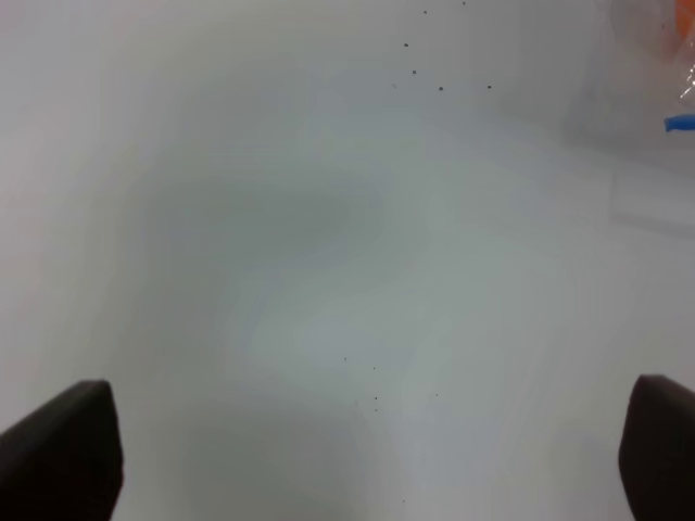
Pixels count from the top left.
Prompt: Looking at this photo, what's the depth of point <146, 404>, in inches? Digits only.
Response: 4.3

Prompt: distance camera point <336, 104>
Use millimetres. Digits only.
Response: 450

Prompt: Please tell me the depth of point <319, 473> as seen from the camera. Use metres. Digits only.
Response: 0.340

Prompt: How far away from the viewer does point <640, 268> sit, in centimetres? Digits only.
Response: 39.9

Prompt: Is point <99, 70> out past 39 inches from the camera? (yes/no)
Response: No

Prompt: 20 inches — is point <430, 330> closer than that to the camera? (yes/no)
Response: Yes

